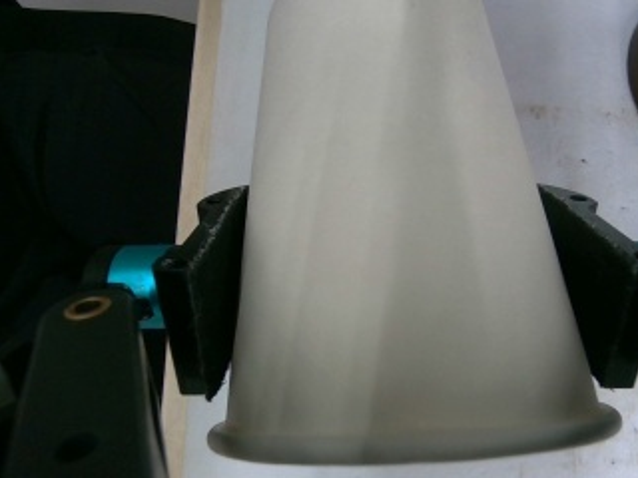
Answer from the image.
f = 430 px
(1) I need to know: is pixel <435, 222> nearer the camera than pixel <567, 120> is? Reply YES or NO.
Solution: YES.
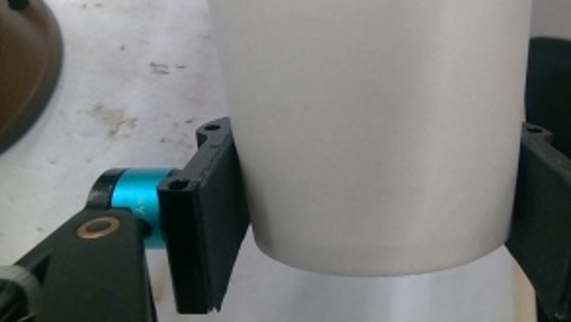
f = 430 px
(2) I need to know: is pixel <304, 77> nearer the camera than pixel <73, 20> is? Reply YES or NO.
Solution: YES.
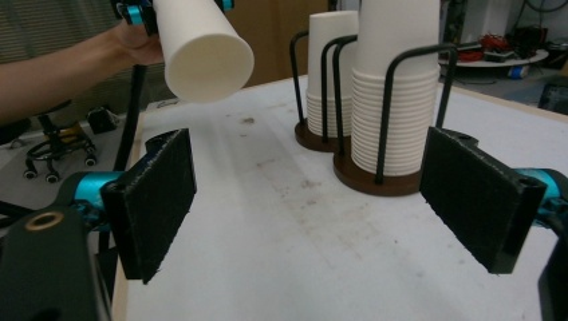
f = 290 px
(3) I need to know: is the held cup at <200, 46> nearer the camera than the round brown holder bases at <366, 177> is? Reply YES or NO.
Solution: YES.
